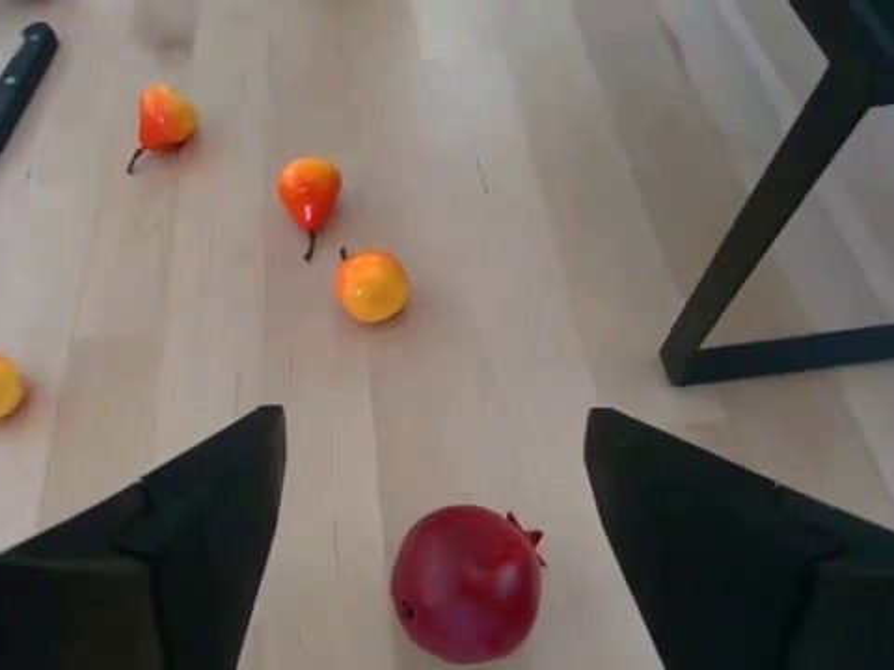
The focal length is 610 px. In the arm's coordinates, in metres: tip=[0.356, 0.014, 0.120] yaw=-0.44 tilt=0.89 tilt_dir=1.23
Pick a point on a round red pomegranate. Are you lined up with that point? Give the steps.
Round red pomegranate: pixel (468, 561)
Where the gripper would land if it went straight down: (451, 542)
Error right in the picture ≈ 0.005 m
Error up in the picture ≈ -0.005 m
Picture right, in the arm's axes = (cos(yaw), sin(yaw)) = (cos(-0.44), sin(-0.44)) = (0.905, -0.426)
Picture up, in the arm's axes = (-sin(yaw), cos(yaw)) = (0.426, 0.905)
Move = error right × picture right + error up × picture up = 0.005 × (0.905, -0.426) + (-0.005) × (0.426, 0.905) = (0.002, -0.007) m
New position = tip + move = (0.356, 0.014) + (0.002, -0.007) = (0.358, 0.007) m
Distance to move = √(0.002² + (-0.007)²) = 0.007 m
Lined up (within 0.02 m)? 0.007 < 0.02, so yes
